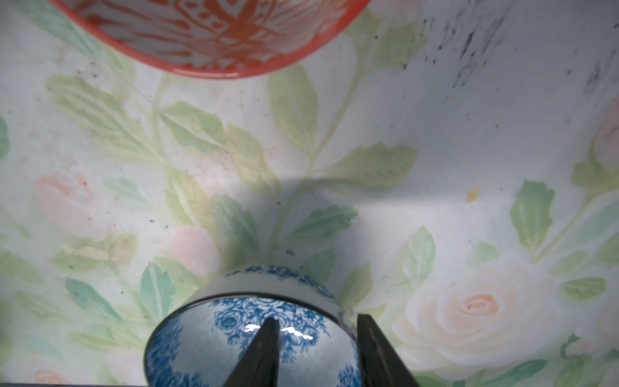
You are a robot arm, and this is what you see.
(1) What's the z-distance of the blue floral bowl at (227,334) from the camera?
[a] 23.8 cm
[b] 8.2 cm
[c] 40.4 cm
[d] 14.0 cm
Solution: [d] 14.0 cm
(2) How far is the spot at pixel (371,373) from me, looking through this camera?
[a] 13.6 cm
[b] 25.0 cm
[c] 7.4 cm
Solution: [c] 7.4 cm
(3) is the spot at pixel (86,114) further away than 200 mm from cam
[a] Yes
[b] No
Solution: [b] No
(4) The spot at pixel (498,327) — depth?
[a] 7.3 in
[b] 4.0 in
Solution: [a] 7.3 in
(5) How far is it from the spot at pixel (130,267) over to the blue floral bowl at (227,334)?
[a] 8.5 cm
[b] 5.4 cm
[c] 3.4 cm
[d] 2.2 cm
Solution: [a] 8.5 cm
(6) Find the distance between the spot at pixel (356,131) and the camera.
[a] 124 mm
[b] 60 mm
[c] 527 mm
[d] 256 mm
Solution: [a] 124 mm
